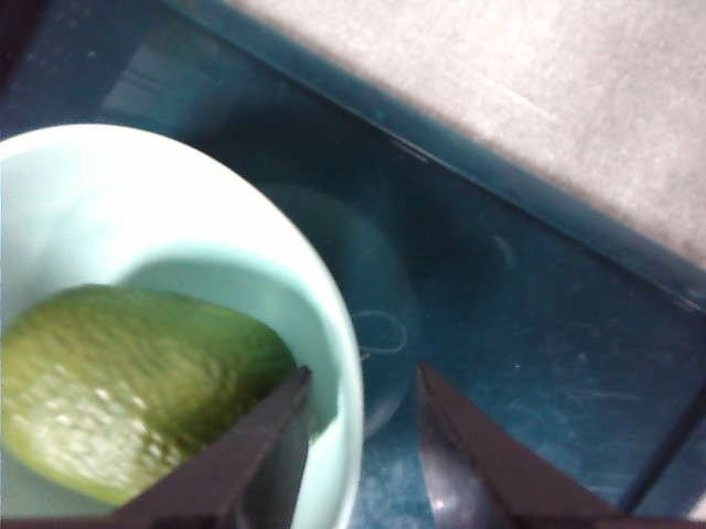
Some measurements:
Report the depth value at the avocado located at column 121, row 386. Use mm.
111 mm

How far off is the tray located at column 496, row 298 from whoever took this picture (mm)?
147 mm

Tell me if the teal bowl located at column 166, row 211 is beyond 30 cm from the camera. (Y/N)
N

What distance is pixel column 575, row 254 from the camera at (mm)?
142 mm

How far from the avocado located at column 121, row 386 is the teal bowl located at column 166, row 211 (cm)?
4.6 cm

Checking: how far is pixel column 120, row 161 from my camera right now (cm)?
11.9 cm

